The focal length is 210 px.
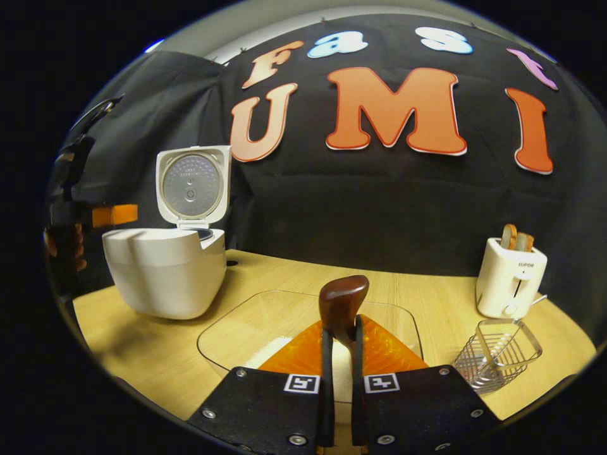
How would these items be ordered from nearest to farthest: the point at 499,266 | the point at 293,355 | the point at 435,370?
the point at 435,370
the point at 293,355
the point at 499,266

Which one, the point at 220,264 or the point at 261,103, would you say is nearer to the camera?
the point at 220,264

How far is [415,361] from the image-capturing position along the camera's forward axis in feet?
0.226

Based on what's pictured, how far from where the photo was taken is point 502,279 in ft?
0.736

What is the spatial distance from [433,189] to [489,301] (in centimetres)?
33.6

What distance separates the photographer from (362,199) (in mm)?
517

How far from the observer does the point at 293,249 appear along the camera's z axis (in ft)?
2.161

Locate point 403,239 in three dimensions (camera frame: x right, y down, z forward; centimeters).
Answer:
(26.8, 3.7, 49.7)

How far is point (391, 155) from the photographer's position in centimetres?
44.9

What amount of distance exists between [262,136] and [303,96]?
0.197 metres

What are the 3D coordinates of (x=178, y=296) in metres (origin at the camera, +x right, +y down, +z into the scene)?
(-0.230, 0.132, 0.294)

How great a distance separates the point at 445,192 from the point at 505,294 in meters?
0.318

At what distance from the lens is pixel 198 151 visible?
0.464 metres

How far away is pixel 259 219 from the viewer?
0.686m

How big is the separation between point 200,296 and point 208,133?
2.492 ft

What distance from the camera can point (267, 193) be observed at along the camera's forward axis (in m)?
0.640

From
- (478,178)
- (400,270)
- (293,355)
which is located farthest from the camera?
(400,270)

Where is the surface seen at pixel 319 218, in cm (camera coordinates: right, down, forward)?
(4.6, -3.0, 58.8)

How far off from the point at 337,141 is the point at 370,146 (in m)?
0.091

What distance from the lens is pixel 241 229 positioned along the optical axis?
2.436 ft

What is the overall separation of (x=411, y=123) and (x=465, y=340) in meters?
0.562

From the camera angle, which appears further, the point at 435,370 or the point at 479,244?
the point at 479,244

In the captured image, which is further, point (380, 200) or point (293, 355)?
point (380, 200)
